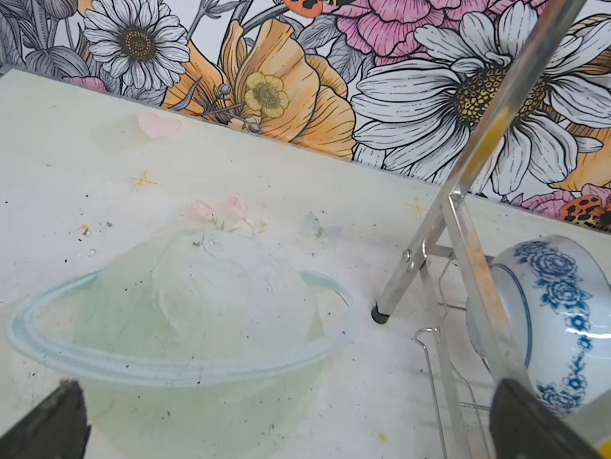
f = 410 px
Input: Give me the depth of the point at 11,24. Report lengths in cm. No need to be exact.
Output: Approximately 47 cm
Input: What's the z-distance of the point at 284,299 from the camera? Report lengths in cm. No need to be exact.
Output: Approximately 38 cm
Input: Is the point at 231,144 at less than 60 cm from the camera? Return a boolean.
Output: True
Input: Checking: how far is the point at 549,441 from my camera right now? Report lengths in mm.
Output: Approximately 83 mm
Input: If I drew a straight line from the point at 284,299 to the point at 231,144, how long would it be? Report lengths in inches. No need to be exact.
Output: Approximately 8 in
